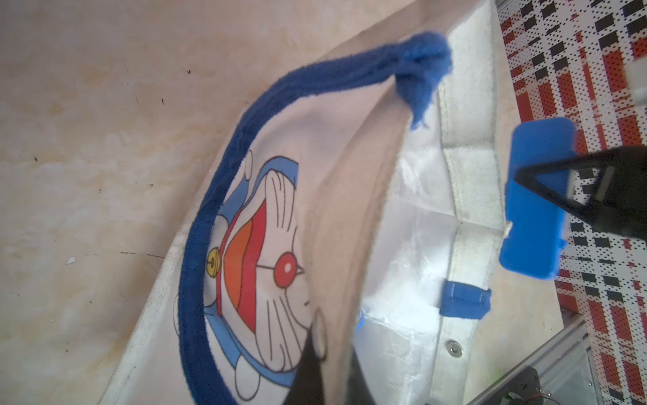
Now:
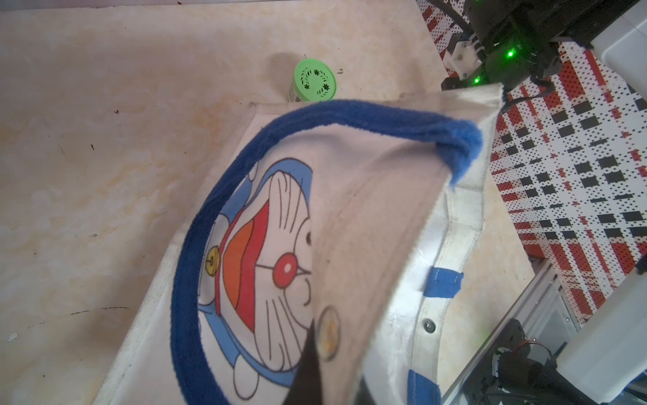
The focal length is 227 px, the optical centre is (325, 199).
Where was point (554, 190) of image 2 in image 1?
[609, 245]
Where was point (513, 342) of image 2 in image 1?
[526, 391]
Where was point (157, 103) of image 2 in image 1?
[225, 70]
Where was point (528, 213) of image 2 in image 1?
[570, 261]
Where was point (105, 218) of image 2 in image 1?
[163, 171]
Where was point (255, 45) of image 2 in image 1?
[326, 28]
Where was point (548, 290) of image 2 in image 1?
[575, 348]
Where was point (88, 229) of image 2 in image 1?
[147, 178]
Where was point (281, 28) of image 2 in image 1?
[355, 15]
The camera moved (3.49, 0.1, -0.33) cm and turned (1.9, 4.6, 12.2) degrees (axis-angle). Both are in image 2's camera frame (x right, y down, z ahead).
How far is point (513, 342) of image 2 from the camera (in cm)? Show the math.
Match in image 1: (526, 391)
Lens distortion: small, but non-square pixels can throw off triangulation
Depth by eye ≈ 46.4 cm
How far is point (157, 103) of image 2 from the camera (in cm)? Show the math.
Match in image 1: (225, 70)
Lens distortion: small, but non-square pixels can throw off triangulation
Depth by eye ≈ 30.0 cm
